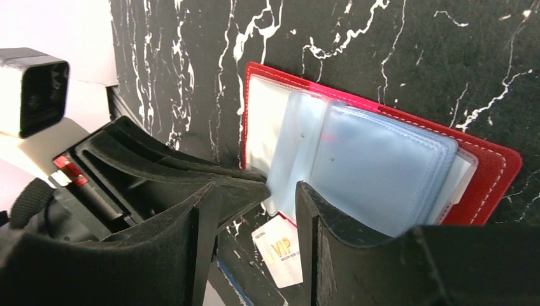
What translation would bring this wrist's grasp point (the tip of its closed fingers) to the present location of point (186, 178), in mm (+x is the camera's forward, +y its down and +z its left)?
(33, -3, 47)

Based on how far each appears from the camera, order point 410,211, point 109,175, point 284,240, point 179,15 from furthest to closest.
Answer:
point 179,15 > point 284,240 > point 109,175 > point 410,211

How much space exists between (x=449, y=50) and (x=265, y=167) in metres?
0.126

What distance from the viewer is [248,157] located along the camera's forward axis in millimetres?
209

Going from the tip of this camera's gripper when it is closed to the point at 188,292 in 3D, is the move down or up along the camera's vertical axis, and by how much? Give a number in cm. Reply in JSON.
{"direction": "down", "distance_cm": 2.6}

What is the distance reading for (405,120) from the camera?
124mm

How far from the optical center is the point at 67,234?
0.578ft

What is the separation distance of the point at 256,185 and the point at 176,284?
0.395ft

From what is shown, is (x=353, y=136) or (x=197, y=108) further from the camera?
(x=197, y=108)

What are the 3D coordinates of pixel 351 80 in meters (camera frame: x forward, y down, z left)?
(0.144, -0.039, -0.042)

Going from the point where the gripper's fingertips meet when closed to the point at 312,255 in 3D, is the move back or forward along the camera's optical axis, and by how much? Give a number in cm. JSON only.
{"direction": "back", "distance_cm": 5.8}

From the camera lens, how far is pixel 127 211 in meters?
0.172

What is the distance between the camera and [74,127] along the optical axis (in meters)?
0.188

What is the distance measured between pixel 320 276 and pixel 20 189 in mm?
664

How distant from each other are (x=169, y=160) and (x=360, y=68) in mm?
140

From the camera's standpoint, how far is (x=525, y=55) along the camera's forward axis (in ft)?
0.302

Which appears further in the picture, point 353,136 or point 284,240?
point 284,240

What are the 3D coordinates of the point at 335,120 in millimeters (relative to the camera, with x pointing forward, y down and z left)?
(141, -18, -33)

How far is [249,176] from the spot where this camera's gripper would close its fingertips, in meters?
0.054

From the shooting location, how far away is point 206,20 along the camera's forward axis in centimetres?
23.2

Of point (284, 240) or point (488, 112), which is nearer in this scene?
point (488, 112)

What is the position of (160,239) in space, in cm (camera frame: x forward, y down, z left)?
(7.2, 2.2, 2.9)

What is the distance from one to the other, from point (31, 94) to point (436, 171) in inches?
8.12

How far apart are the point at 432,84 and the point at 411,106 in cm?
1.2

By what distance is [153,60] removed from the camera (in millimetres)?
342

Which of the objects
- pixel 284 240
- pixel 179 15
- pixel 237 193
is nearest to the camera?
pixel 237 193

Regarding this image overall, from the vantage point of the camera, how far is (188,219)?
0.091m
